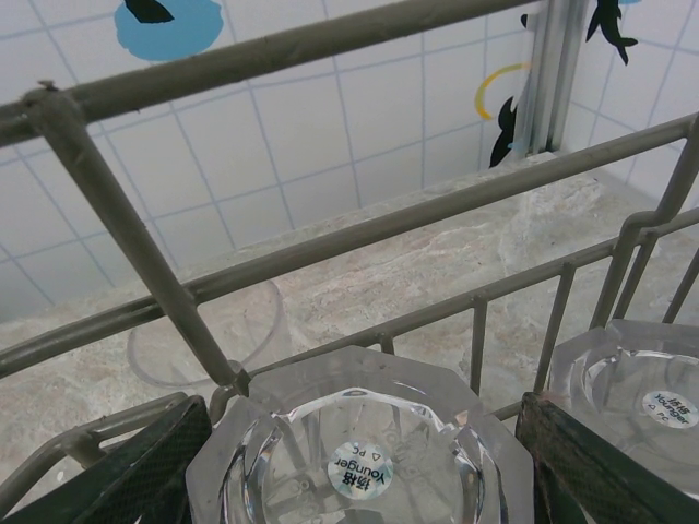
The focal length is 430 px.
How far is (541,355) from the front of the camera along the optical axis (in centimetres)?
26.9

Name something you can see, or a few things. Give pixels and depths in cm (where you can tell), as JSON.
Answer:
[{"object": "clear cup", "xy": [360, 448]}, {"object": "dish rack", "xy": [329, 241], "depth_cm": 8.3}, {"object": "worktop", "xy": [459, 246], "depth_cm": 38.1}]

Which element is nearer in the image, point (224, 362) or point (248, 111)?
point (224, 362)

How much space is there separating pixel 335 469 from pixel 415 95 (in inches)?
16.99

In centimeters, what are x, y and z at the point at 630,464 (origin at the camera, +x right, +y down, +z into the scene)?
(4.4, 3.2, 6.8)

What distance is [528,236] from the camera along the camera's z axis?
1.240 feet

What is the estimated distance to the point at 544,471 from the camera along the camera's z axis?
0.269ft

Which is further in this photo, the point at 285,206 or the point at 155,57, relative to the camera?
the point at 285,206

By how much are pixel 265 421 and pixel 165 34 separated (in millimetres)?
364

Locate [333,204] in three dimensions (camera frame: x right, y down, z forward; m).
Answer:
(-0.023, -0.068, 0.501)

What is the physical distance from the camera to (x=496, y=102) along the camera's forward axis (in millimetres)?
491

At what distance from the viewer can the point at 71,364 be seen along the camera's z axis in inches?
13.36

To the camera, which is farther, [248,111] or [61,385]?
[248,111]

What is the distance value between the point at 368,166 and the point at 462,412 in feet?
1.376

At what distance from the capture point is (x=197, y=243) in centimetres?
47.3

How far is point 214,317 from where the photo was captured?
14.08 inches

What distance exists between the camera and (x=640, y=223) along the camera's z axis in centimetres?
11.7

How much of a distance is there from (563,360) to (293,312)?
0.240 meters
